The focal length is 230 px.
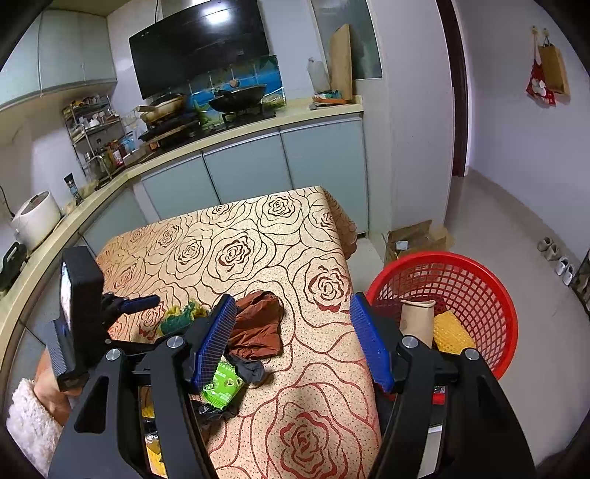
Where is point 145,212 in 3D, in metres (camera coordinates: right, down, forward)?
(-0.795, -0.162, 1.036)

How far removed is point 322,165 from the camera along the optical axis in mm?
1019

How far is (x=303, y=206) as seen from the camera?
43.2cm

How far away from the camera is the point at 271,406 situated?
169mm

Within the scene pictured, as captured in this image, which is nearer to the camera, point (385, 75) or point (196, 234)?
point (196, 234)

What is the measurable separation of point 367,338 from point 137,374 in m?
0.096

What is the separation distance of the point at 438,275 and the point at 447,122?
0.759m

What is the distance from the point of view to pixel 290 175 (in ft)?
3.398

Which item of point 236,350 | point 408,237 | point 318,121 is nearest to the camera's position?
point 236,350

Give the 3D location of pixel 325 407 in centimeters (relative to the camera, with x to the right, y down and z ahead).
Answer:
(2.9, 14.6, 16.0)

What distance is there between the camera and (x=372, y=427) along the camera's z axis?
13.4 centimetres

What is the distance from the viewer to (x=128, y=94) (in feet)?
3.312

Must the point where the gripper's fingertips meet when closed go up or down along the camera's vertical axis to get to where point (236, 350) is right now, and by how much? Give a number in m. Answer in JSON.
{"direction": "down", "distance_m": 0.070}

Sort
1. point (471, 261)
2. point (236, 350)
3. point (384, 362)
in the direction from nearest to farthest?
point (384, 362), point (236, 350), point (471, 261)

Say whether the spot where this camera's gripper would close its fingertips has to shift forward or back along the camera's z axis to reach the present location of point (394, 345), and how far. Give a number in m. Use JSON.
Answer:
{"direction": "back", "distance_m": 0.055}

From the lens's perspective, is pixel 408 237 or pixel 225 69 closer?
pixel 408 237

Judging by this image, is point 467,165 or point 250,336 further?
point 467,165

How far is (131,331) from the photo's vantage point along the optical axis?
26.3 cm

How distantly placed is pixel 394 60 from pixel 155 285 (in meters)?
0.915

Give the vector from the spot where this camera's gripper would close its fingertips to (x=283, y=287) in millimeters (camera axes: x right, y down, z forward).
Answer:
(-13, 21, 155)

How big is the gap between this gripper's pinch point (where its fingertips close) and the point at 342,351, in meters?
0.112

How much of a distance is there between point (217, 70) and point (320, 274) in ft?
4.851

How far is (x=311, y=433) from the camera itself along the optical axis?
142mm

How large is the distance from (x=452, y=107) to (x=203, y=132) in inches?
46.41

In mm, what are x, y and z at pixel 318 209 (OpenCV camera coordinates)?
(46, -59, 410)

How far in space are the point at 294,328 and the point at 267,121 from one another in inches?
34.99

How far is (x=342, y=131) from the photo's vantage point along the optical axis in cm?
92.7
